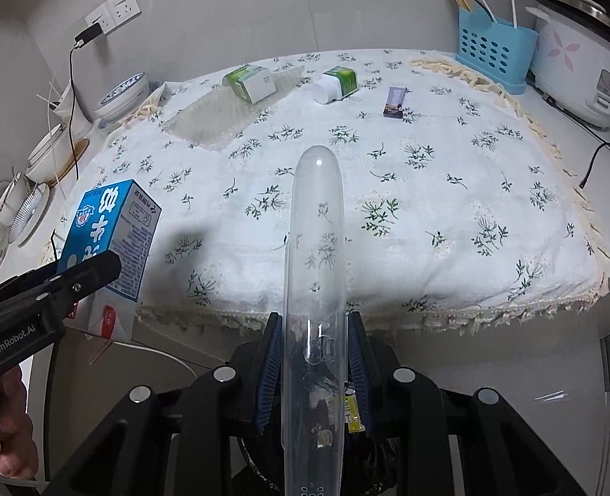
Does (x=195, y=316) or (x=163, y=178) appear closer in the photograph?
(x=195, y=316)

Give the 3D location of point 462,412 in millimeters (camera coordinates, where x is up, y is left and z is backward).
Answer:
(-47, -45, -61)

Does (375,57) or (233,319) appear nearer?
(233,319)

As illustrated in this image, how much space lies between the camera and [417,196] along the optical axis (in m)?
0.265

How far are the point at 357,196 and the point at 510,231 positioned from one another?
162 mm

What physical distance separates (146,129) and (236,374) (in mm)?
575

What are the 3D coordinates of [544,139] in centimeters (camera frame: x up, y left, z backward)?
(16.3, -34.9, -27.8)

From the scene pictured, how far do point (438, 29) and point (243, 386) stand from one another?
0.682 metres

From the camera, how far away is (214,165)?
0.351m

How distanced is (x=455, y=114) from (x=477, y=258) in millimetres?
234

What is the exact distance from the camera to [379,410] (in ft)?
0.214

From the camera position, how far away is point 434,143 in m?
0.301

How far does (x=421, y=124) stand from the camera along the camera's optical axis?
32.4cm

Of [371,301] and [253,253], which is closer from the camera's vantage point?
[371,301]

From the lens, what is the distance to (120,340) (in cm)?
14.9

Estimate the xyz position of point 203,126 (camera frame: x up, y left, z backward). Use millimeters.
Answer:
(200, 169, -415)

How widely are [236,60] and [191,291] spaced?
557 millimetres

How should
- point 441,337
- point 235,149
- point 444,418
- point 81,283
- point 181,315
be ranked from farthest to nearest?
1. point 441,337
2. point 235,149
3. point 181,315
4. point 81,283
5. point 444,418

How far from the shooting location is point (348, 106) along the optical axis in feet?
1.220

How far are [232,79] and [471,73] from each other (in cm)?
41.4

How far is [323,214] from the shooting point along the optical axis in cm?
14.4

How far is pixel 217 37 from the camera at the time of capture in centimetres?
48.6

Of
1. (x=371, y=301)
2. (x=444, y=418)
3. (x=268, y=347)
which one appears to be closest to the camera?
(x=444, y=418)
